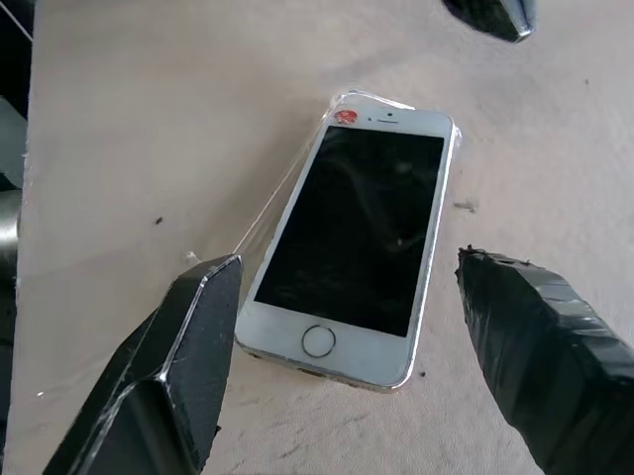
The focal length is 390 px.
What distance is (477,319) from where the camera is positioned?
89 mm

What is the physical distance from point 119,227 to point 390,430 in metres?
0.133

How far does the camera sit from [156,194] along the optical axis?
0.566ft

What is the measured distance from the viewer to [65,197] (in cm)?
17.3

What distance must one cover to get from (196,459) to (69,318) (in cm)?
10.6

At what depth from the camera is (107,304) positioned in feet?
0.490

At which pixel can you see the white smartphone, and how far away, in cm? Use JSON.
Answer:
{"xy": [354, 247], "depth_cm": 13.9}

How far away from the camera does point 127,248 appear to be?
0.160 m

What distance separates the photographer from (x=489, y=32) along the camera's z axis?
0.148 m

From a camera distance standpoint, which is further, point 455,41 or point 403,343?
point 455,41

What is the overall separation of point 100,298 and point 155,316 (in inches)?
3.80

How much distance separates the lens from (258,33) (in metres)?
0.223

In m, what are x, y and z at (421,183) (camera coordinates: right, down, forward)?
(0.043, -0.021, 0.153)

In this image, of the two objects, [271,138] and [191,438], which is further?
[271,138]

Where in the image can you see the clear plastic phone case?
(279,189)

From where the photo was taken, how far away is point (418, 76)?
0.671 ft

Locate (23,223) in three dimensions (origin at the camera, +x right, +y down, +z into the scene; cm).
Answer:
(-12.4, -0.6, 16.6)

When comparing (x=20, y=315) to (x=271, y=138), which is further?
(x=271, y=138)
